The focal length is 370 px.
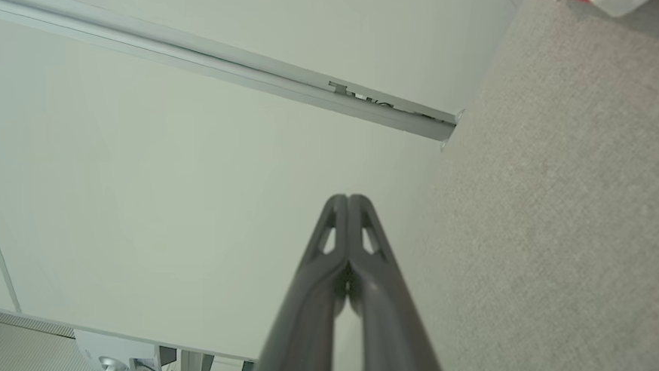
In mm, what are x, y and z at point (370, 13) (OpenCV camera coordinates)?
(71, -296, 630)

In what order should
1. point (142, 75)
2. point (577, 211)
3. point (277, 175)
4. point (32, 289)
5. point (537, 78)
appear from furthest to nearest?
point (32, 289) → point (277, 175) → point (142, 75) → point (537, 78) → point (577, 211)

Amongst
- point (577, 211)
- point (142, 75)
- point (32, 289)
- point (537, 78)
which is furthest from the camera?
point (32, 289)

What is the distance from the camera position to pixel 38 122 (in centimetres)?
82.7

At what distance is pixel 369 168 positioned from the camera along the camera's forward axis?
82.3 cm

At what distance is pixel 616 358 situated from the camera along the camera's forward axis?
155 mm

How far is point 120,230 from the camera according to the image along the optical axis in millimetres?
998

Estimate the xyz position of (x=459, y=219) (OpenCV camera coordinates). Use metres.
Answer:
(0.120, 0.031, 0.336)

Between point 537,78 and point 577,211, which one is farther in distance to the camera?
point 537,78

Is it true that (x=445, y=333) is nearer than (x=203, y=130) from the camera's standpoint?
Yes

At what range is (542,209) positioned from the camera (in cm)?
22.5

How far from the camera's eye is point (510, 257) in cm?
24.4

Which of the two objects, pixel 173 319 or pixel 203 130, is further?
pixel 173 319

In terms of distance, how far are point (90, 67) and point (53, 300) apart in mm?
852

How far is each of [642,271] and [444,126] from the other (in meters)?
0.626

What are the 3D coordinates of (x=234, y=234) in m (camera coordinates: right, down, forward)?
(-0.244, 0.127, 0.982)

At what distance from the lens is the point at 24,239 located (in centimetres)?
104.6

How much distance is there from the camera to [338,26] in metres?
0.650

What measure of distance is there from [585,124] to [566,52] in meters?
0.067

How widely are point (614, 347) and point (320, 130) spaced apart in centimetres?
66.4

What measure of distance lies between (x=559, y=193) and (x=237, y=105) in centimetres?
65.7

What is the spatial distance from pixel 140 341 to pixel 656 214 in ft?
4.688

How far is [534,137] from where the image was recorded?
25.2 cm
